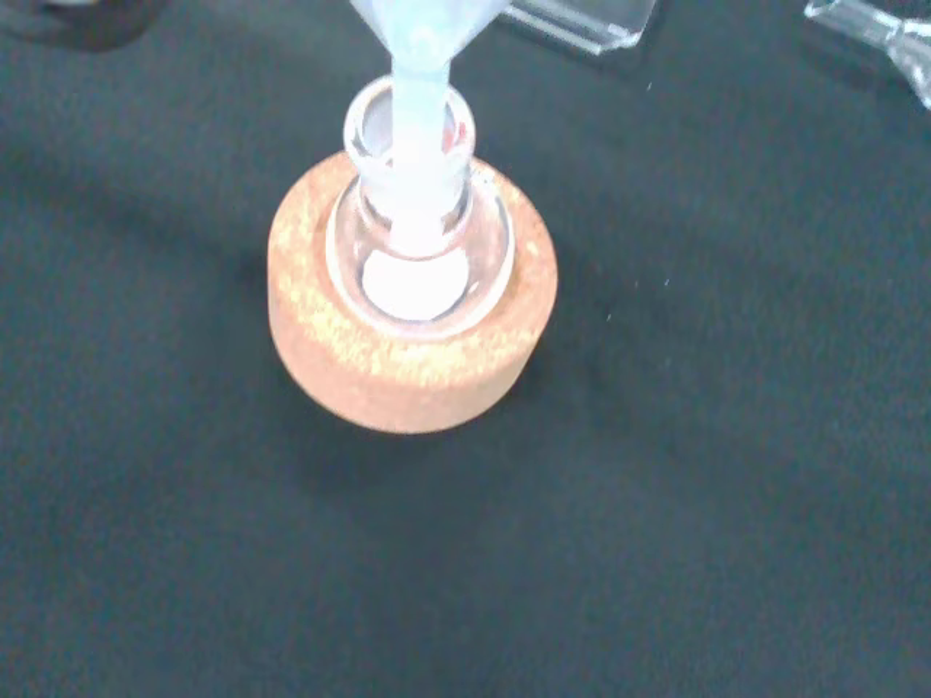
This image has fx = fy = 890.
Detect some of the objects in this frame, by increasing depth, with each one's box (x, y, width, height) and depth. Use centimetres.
1. round cork stand: [268, 153, 289, 280]; 22.1 cm
2. clear glass flask: [326, 77, 189, 263]; 22.3 cm

